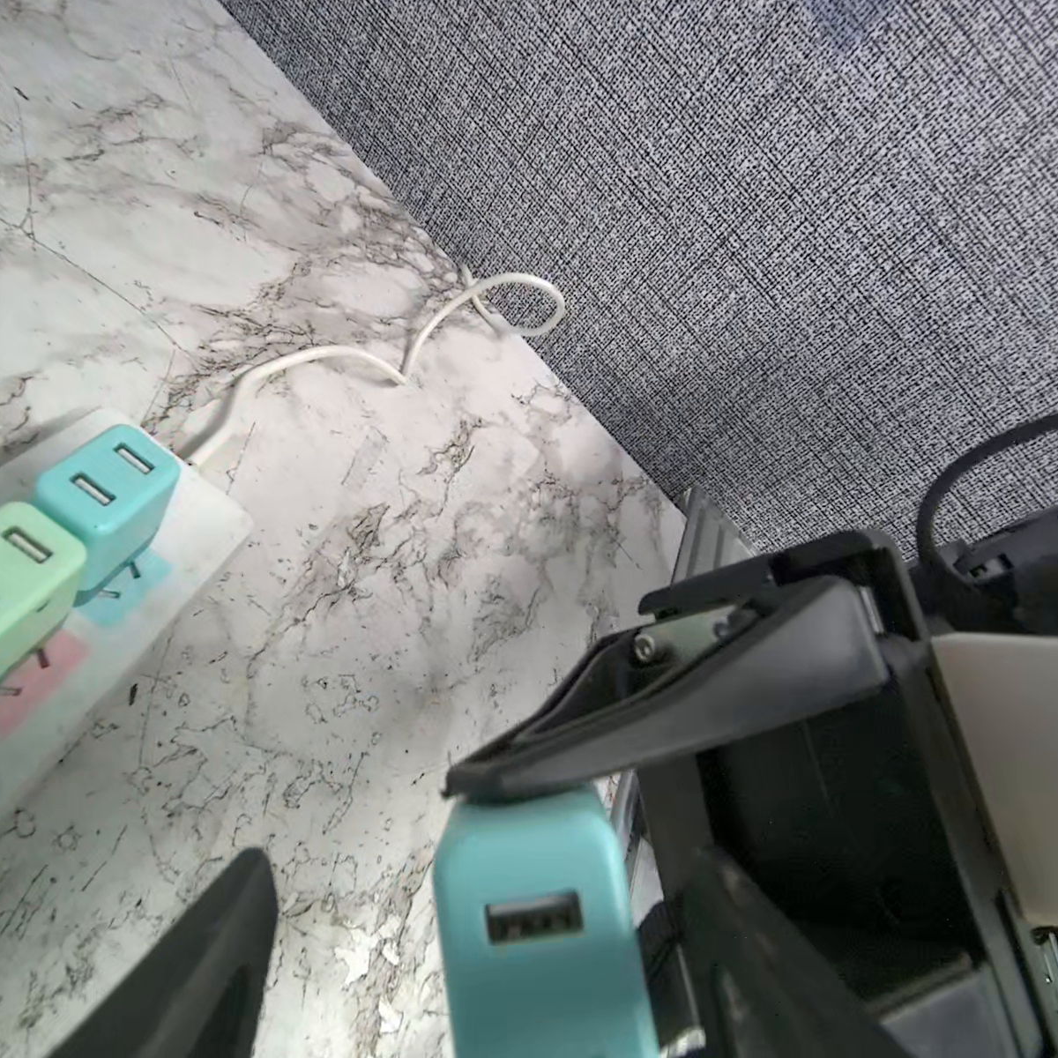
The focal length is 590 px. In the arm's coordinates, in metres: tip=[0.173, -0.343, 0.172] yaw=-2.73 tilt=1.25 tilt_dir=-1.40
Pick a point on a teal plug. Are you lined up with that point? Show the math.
Teal plug: pixel (530, 865)
Going straight down, the gripper lands at: (470, 873)
Error right in the image ≈ -0.002 m
Error up in the image ≈ -0.002 m
Image right, in the arm's axes = (cos(yaw), sin(yaw)) = (cos(-2.73), sin(-2.73)) = (-0.916, -0.400)
Image up, in the arm's axes = (-sin(yaw), cos(yaw)) = (0.400, -0.916)
Move = error right × image right + error up × image up = -0.002 × (-0.916, -0.400) + (-0.002) × (0.400, -0.916) = (0.001, 0.003) m
Target = tip + move = (0.173, -0.343) + (0.001, 0.003) = (0.174, -0.340) m
Distance to move = √(0.001² + 0.003²) = 0.003 m
Lined up (within 0.02 m)? 0.003 < 0.02, so yes
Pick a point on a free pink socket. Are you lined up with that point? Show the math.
Free pink socket: pixel (24, 689)
Going straight down, the gripper lands at: (470, 873)
Error right in the image ≈ -0.076 m
Error up in the image ≈ 0.061 m
Image right, in the arm's axes = (cos(yaw), sin(yaw)) = (cos(-2.73), sin(-2.73)) = (-0.916, -0.400)
Image up, in the arm's axes = (-sin(yaw), cos(yaw)) = (0.400, -0.916)
Move = error right × image right + error up × image up = -0.076 × (-0.916, -0.400) + 0.061 × (0.400, -0.916) = (0.094, -0.025) m
Target = tip + move = (0.173, -0.343) + (0.094, -0.025) = (0.267, -0.368) m
Distance to move = √(0.094² + (-0.025)²) = 0.097 m
Lined up (within 0.02 m)? 0.097 ≥ 0.02, so no
